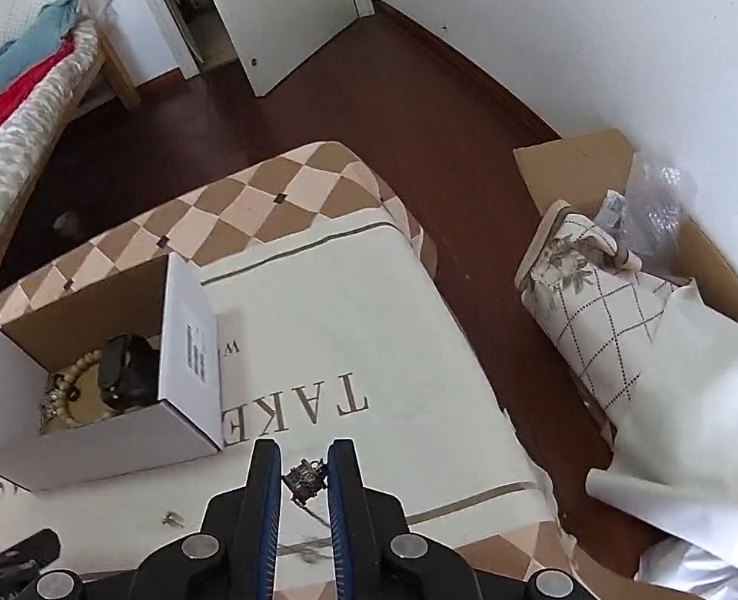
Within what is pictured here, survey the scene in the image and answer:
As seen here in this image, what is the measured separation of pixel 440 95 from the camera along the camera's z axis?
4.445ft

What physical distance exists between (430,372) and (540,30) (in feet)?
2.990

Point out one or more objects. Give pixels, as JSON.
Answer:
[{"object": "silver necklace", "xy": [304, 481]}]

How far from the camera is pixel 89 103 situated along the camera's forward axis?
1842 millimetres

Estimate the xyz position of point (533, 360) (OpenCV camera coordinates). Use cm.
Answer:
(27.6, 9.6, 75.3)

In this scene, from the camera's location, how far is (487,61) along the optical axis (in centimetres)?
120.5

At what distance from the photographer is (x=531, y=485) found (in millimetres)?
238

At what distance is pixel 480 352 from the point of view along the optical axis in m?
0.783

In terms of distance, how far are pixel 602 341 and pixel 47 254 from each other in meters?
1.560

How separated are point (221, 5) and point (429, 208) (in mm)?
986

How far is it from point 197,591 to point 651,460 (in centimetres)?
55.6

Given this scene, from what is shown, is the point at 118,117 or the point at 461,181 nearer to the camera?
the point at 461,181

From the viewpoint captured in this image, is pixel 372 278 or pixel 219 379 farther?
pixel 372 278

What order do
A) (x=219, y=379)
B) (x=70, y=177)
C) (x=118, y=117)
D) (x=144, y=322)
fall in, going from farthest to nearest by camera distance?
(x=118, y=117)
(x=70, y=177)
(x=144, y=322)
(x=219, y=379)

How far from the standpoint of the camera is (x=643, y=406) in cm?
48.4

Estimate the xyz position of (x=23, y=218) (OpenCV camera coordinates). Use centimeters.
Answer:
(-136.1, -35.8, 151.1)

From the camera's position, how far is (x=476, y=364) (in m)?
0.296

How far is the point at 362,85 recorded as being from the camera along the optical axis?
1.480m
